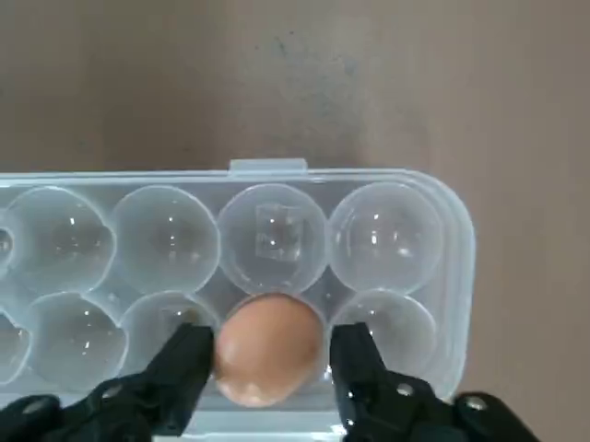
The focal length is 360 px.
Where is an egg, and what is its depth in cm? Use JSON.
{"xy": [269, 343], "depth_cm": 13.9}
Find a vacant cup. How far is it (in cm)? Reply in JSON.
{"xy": [271, 225], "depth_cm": 16.2}
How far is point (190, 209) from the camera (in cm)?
15.6
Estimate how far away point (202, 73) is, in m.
0.169
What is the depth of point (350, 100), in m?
0.169
